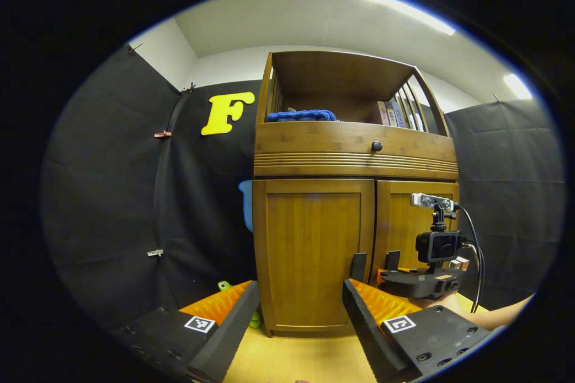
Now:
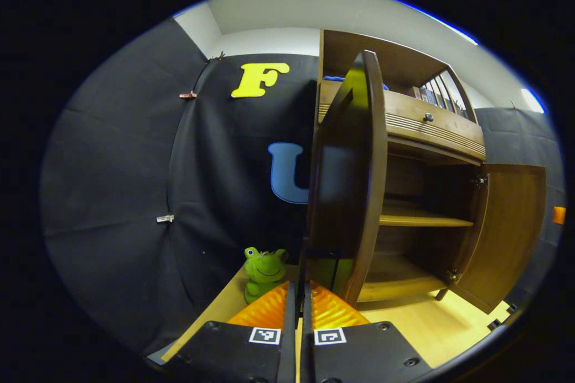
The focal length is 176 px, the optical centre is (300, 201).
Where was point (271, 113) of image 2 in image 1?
[239, 149]
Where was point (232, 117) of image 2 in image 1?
[203, 156]
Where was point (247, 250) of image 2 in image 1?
[220, 283]
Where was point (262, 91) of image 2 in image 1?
[229, 127]
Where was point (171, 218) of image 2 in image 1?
[160, 252]
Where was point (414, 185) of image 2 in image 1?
hidden
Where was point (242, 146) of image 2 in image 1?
[215, 184]
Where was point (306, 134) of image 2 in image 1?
hidden
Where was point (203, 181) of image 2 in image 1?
[184, 218]
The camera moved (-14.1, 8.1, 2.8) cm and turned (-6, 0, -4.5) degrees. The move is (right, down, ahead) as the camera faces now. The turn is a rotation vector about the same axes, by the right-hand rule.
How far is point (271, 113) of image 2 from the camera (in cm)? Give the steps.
Same point in image 1: (239, 149)
Lens distortion: too large to triangulate
Depth by eye ~ 74.1 cm
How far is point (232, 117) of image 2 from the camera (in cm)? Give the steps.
Same point in image 1: (203, 156)
Lens distortion: too large to triangulate
Depth by eye ~ 73.1 cm
